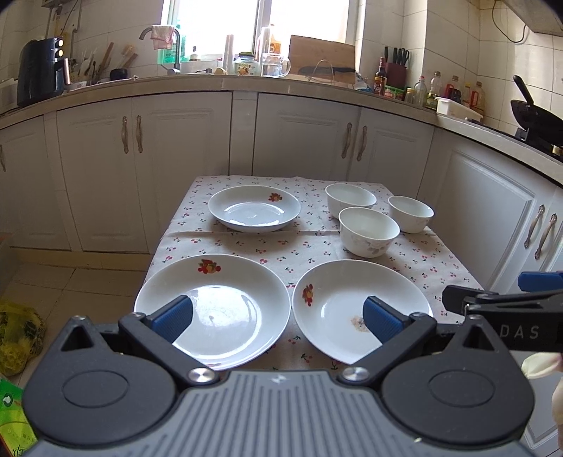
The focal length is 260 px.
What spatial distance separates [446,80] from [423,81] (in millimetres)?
178

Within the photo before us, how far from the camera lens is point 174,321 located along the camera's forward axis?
11.3cm

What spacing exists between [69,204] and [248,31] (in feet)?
4.135

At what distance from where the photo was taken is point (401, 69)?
3.611 ft

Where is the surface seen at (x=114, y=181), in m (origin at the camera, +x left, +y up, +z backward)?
(0.651, 0.218, -0.882)

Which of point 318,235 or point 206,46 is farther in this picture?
point 206,46

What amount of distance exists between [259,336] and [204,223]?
0.906 feet

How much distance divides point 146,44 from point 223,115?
0.778 m

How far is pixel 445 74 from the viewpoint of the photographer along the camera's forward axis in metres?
0.964

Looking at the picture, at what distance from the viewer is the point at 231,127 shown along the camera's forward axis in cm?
85.1

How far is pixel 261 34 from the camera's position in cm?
101.1

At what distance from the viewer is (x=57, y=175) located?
0.806 meters

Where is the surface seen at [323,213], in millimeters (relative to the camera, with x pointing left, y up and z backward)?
(-98, 51, -566)

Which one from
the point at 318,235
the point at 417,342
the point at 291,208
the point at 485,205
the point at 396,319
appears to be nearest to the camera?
the point at 417,342

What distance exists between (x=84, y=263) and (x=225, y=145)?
0.928m

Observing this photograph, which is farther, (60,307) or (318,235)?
(60,307)

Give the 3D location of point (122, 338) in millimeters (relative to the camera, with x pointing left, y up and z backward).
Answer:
(58, -38, -80)

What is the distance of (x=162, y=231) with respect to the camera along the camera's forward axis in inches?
40.74

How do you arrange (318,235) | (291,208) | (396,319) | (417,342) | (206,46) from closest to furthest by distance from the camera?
(417,342) → (396,319) → (318,235) → (291,208) → (206,46)

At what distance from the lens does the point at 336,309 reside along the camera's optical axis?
0.320 metres

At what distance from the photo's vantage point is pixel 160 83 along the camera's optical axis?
68.8 cm

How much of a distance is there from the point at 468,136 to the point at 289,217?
28.98 inches

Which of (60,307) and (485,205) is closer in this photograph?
(485,205)
